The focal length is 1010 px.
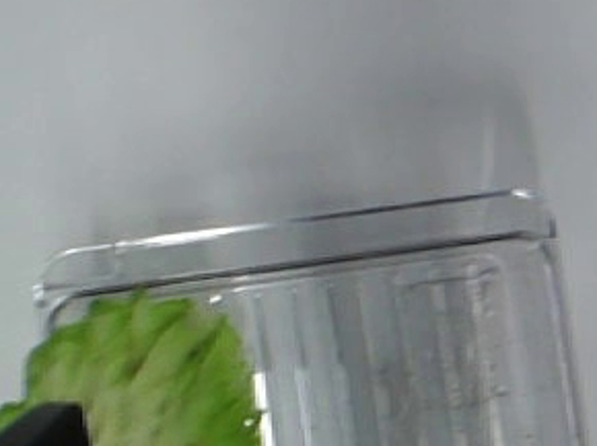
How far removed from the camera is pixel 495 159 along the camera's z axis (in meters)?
0.31

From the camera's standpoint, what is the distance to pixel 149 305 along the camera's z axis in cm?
25.6

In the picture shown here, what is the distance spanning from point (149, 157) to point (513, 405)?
13.3 cm

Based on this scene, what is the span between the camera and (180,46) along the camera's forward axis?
1.012ft

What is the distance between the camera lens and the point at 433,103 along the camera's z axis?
1.008 feet

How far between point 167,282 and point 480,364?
98 mm

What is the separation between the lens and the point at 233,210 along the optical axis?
308 millimetres

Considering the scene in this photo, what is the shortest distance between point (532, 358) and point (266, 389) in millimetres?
81

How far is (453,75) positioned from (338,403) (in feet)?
0.35

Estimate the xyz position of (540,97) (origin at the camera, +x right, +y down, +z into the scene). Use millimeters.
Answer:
(74, -39, 306)

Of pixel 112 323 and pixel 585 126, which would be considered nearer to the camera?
pixel 112 323

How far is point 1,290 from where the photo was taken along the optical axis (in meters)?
0.31

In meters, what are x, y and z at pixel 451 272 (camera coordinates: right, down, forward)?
(0.047, 0.015, 0.306)

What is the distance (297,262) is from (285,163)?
0.099 feet

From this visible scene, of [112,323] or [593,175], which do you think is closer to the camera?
[112,323]

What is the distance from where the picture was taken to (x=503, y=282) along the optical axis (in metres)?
0.31

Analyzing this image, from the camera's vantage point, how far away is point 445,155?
12.09 inches

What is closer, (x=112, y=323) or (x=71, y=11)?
(x=112, y=323)

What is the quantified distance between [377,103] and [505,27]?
0.05 metres

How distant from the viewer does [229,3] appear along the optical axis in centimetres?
30.8

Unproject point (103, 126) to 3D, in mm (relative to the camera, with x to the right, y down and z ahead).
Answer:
(-58, -29, 309)
